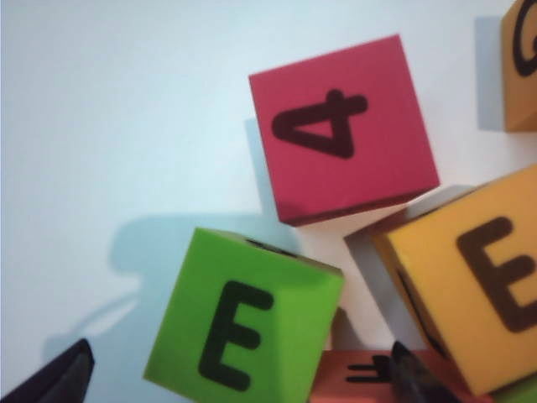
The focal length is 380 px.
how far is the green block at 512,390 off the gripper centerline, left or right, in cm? 7.5 cm right.
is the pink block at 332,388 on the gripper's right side Yes.
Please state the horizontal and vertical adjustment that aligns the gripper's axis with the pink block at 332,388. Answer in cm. 2.7 cm right, 2.9 cm down.
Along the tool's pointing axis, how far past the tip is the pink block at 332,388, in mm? 11 mm.
